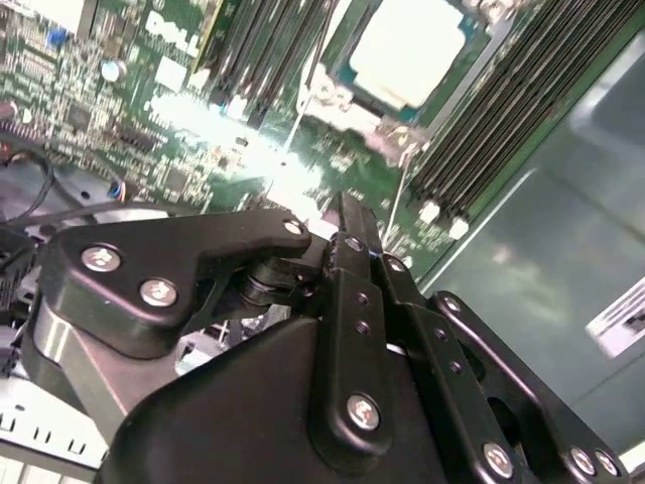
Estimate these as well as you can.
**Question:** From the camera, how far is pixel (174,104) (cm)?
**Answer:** 21.1

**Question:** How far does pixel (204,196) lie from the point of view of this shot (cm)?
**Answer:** 23.7

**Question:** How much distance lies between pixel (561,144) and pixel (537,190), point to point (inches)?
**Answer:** 1.0

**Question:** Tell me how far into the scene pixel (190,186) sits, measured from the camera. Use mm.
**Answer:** 234

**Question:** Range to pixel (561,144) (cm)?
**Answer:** 20.5

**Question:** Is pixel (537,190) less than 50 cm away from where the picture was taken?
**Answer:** yes

